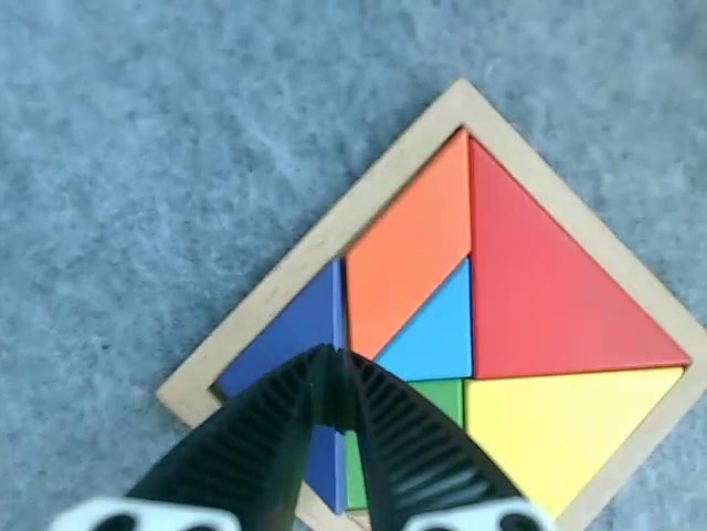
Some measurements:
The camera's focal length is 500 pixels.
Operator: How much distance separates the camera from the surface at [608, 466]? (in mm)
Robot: 148 millimetres
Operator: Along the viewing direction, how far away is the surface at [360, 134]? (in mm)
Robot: 143 millimetres
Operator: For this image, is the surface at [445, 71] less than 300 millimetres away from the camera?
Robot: yes
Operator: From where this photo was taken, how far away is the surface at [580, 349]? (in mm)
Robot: 144 millimetres
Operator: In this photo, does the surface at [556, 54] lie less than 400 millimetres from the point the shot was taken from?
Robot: yes
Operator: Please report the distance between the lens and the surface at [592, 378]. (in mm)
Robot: 145 millimetres
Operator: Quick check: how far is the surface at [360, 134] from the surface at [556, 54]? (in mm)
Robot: 64 millimetres
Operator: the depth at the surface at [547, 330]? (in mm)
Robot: 143 millimetres
